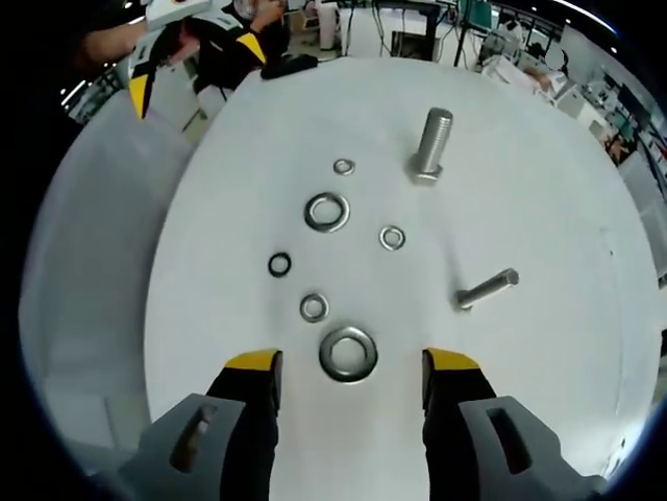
<question>Is the large bolt at pixel (430, 144) nearer to the camera than the small bolt at pixel (485, 288), or the other way round?</question>
<answer>The small bolt is closer.</answer>
<question>Does the surface at (444, 293) fall at a range of less than 0.3 m from the camera? (yes/no)</question>
<answer>yes</answer>
<question>When you look at this photo, can you tell me which of the two, the surface at (186, 208) or the surface at (288, 352), is positioned farther away from the camera that took it?</question>
<answer>I think the surface at (186, 208).</answer>
